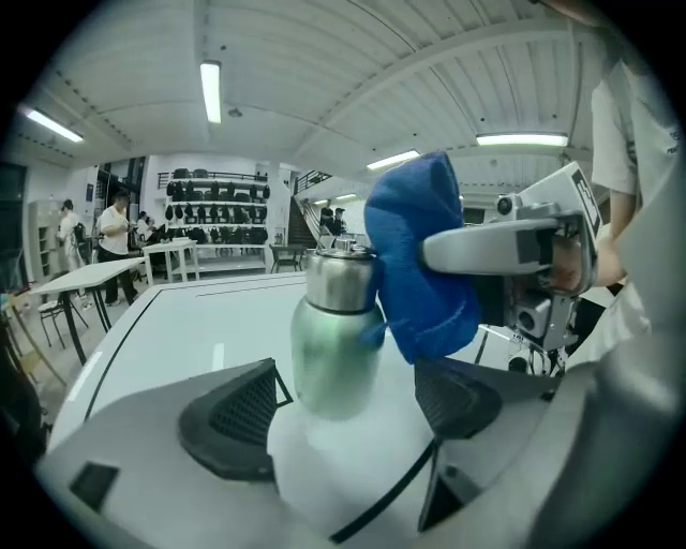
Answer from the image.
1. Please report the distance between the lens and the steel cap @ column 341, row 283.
about 93mm
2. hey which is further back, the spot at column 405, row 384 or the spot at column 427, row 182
the spot at column 405, row 384
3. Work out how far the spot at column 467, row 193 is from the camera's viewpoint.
about 3504mm
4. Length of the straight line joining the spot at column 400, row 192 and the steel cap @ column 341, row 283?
about 78mm
